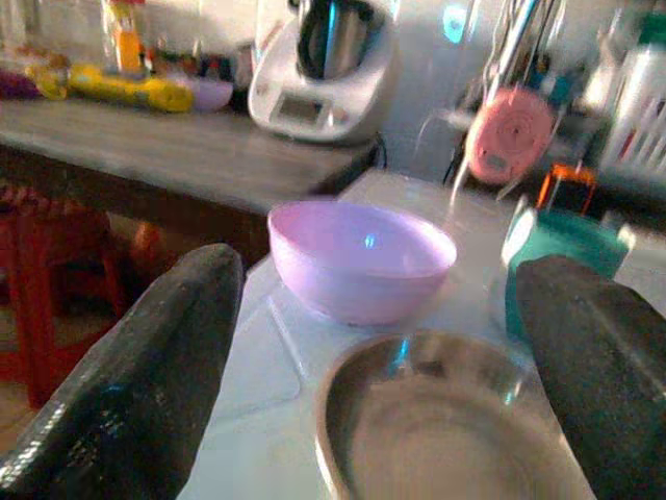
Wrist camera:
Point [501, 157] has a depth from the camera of 722 mm.
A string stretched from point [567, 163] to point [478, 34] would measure 441 mm.
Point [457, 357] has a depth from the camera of 270 mm.
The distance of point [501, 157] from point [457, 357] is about 542 mm.
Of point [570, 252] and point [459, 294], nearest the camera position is point [570, 252].
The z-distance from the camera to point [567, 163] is 760 mm.
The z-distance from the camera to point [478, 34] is 1014 mm.
